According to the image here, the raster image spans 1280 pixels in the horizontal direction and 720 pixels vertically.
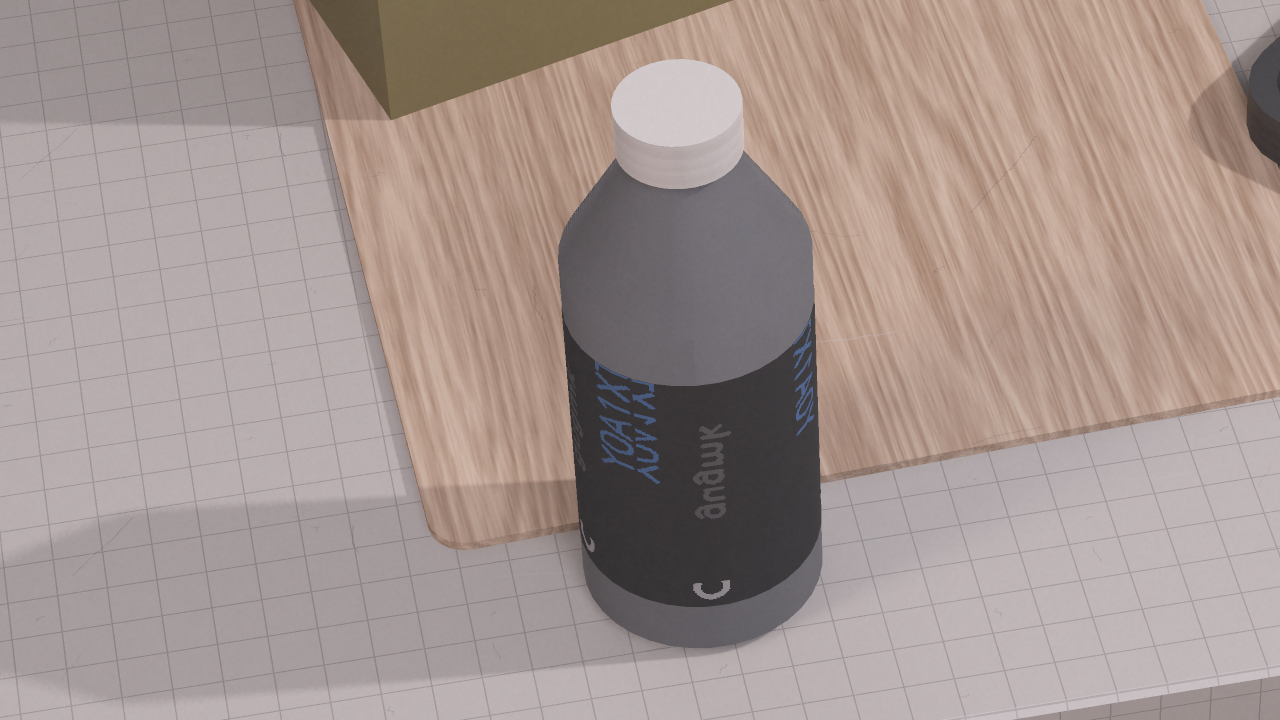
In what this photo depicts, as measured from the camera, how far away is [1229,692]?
1.211m

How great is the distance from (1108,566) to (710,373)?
138 millimetres

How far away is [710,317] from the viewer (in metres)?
1.143

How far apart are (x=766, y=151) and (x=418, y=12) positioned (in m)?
0.101

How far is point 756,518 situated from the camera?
1.192 metres

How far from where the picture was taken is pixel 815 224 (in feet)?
4.346

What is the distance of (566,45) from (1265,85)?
0.193 meters

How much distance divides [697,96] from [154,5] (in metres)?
0.313

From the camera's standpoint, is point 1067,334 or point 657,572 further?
point 1067,334

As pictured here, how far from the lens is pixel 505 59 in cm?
136.7

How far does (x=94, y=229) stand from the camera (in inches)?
52.79

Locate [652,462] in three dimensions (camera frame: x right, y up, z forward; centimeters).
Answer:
(0.3, -2.4, 117.5)

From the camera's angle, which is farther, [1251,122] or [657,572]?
[1251,122]

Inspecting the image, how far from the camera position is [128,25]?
4.594 feet

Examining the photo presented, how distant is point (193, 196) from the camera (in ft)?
4.424

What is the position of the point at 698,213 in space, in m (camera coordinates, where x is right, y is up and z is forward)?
(0.013, 0.033, 1.137)

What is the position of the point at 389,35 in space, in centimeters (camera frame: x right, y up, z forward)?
(-6.8, 8.8, 134.2)

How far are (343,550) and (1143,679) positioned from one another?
0.669ft

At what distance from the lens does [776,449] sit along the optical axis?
3.872 ft

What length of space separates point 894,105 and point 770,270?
0.218m
